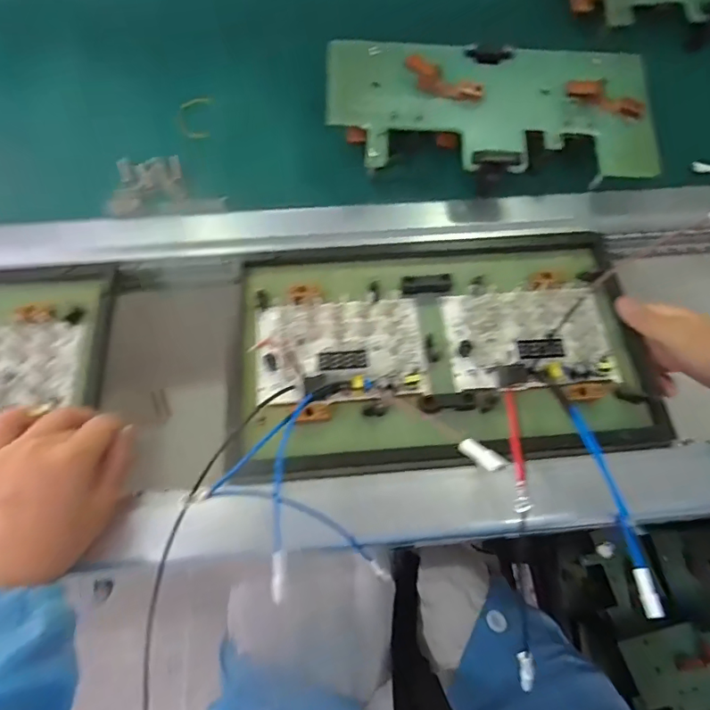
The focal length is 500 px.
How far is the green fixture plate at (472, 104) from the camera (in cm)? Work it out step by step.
Endpoints: (324, 106), (653, 122)
Physical size ~ 30.3 cm
Size in the image = sqrt((653 - 324)**2 + (122 - 106)**2) = 329 px
Distance from the camera = focal length * physical size / size in the image = 500 * 30.3 / 329 = 46.0 cm
